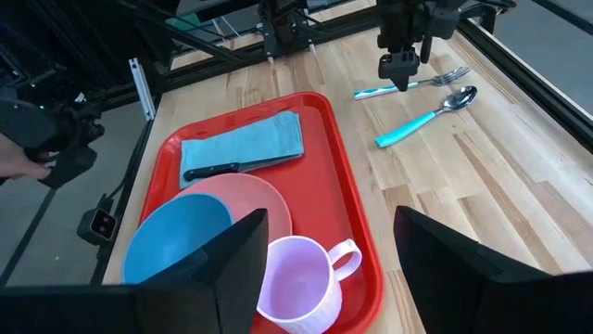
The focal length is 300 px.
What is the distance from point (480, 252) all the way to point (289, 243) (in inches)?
10.90

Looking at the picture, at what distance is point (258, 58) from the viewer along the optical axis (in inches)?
29.85

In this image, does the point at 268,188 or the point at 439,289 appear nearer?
the point at 439,289

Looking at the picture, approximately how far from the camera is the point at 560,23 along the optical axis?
1.944 meters

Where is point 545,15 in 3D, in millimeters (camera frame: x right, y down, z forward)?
(1667, -1044, 2042)

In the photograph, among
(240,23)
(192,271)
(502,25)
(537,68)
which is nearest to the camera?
(192,271)

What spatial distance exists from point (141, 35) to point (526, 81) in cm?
79.9

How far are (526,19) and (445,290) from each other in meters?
2.718

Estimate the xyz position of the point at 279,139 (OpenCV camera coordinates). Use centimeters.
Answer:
(-4.2, -5.0, 54.7)

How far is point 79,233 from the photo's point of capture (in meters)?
0.465

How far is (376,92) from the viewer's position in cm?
57.4

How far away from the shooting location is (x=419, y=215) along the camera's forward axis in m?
0.095

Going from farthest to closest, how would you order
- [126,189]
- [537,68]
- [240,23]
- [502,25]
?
[502,25]
[537,68]
[240,23]
[126,189]

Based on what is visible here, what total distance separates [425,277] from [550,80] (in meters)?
2.148

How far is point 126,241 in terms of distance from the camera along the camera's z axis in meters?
0.491

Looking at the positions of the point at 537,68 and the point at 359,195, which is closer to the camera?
the point at 359,195

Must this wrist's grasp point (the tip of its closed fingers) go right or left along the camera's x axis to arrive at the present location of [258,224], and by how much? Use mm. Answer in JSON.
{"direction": "left", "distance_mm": 23}

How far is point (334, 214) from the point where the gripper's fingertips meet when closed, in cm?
32.4

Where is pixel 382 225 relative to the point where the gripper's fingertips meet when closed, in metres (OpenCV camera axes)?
(0.096, 0.060, 0.293)

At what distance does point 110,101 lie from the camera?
81.5 centimetres

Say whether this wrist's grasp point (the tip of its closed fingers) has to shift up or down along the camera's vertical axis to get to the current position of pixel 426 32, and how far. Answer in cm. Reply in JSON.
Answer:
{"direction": "up", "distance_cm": 21.6}

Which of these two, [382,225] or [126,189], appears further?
[126,189]

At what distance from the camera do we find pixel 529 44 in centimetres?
189.0

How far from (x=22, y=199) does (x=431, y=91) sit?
276.1 cm

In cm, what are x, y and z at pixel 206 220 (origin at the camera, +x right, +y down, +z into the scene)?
(-13.9, 7.6, 43.2)

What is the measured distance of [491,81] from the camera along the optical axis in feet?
1.715

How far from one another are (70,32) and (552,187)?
1.007m
